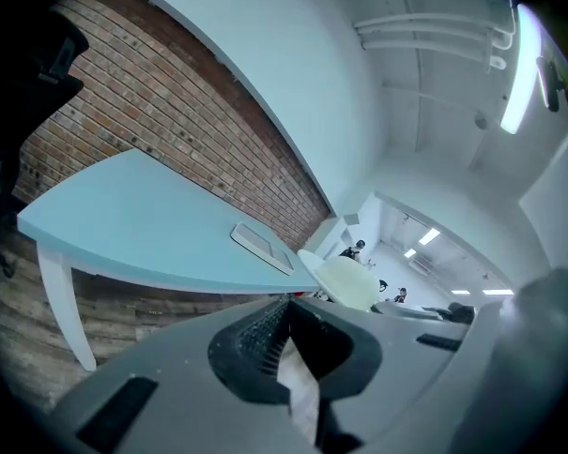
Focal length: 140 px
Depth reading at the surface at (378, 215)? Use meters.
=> Roughly 3.51 meters
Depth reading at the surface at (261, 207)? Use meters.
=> Roughly 1.28 meters
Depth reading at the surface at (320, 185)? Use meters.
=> Roughly 1.42 meters
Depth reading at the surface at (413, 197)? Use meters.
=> Roughly 1.55 meters
